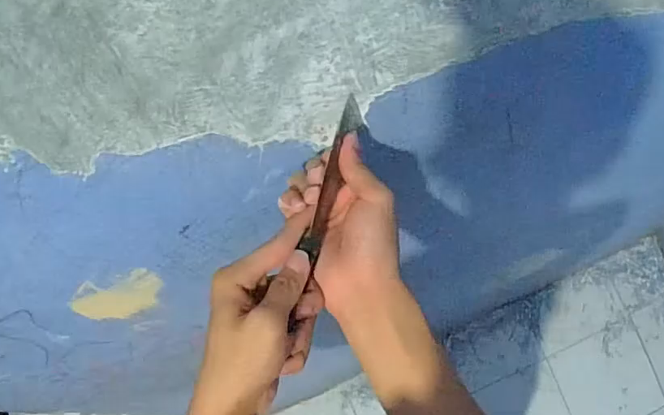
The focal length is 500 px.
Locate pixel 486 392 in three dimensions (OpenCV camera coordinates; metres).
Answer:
(0.473, 0.546, 1.383)

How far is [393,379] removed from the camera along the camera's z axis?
1.124 feet

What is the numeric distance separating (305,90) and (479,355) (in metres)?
1.244

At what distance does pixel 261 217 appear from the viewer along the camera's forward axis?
461mm

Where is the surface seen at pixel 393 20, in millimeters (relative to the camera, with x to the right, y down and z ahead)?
(40, -128, 319)

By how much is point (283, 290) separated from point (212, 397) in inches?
3.29

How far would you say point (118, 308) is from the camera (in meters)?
0.508

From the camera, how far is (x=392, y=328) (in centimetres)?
34.1

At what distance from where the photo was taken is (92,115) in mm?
284

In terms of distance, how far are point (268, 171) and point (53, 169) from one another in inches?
6.93

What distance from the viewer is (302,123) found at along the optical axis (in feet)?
1.246

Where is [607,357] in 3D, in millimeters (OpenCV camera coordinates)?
(826, 412, 1277)

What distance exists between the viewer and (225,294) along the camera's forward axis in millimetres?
312

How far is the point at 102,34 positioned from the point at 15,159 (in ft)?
0.347

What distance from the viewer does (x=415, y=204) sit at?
0.599 m

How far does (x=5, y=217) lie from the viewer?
31.1 centimetres
